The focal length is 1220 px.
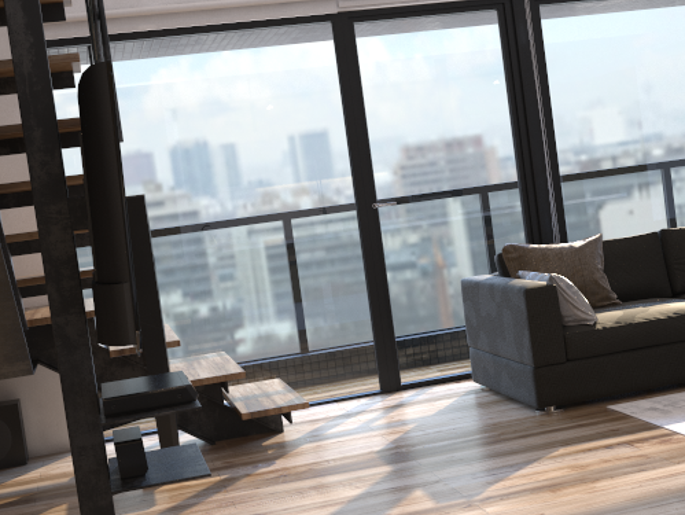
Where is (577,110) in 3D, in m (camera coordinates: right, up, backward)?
(1.32, 0.83, -6.78)

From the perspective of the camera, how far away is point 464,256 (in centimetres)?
667

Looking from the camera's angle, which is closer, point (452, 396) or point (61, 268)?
point (61, 268)

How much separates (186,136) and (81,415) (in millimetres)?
2867

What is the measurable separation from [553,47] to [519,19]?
266mm

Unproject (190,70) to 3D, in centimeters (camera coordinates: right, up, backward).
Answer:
(-78, 96, -633)

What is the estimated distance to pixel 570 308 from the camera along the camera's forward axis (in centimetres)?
550

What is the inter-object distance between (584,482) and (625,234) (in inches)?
115

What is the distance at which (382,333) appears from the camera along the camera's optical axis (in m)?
6.55

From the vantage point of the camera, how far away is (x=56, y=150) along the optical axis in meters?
3.65

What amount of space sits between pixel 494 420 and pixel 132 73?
8.40 ft

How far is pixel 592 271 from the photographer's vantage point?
236 inches

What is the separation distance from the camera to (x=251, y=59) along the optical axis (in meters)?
6.39

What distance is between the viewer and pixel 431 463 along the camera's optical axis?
479cm

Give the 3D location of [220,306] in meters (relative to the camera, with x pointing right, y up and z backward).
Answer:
(-0.63, -0.26, -6.39)

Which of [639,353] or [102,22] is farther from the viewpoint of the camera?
[639,353]

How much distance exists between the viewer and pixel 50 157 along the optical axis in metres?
3.65

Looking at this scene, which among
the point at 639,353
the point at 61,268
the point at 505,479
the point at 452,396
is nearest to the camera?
the point at 61,268

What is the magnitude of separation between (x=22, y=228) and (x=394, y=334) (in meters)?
2.00

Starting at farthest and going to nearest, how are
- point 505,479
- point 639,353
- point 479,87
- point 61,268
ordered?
point 479,87 → point 639,353 → point 505,479 → point 61,268

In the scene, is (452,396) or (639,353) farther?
(452,396)

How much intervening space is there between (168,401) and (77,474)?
37 cm

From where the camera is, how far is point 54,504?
502 cm
